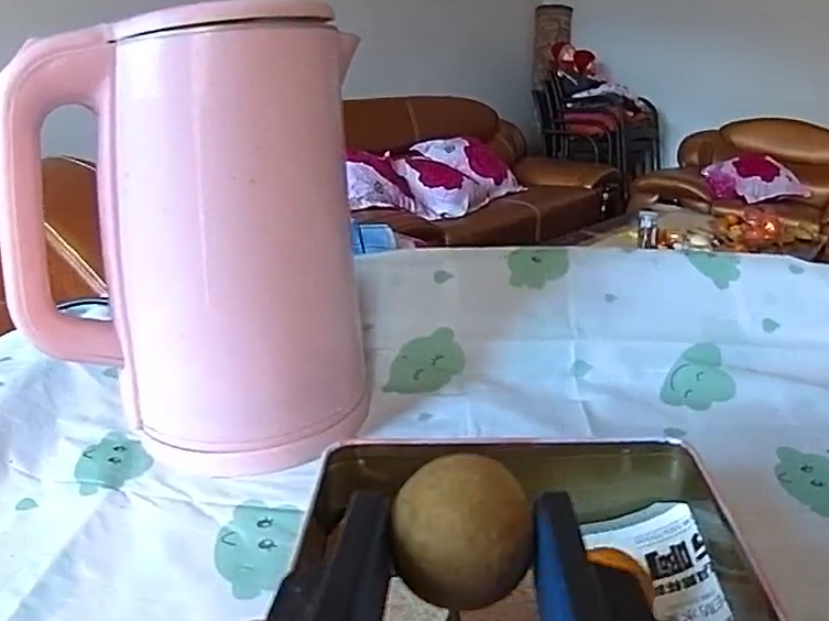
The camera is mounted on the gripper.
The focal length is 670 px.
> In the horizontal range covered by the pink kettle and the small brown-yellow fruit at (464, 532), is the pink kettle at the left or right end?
left
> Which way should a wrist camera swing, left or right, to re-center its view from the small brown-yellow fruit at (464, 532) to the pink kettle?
left
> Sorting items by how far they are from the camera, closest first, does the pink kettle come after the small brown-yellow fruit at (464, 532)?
yes
